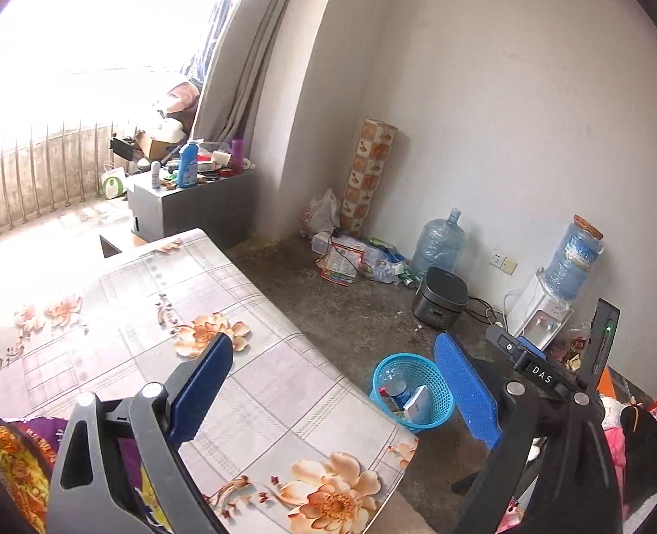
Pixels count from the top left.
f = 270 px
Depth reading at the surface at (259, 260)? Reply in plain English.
Estimated at 1.36 m.
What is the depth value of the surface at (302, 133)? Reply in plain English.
About 1.26 m.
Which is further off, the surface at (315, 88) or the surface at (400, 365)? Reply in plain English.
the surface at (315, 88)
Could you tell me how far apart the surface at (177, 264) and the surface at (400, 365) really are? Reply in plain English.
Straight line: 0.66 m.
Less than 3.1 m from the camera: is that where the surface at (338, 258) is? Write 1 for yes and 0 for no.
1
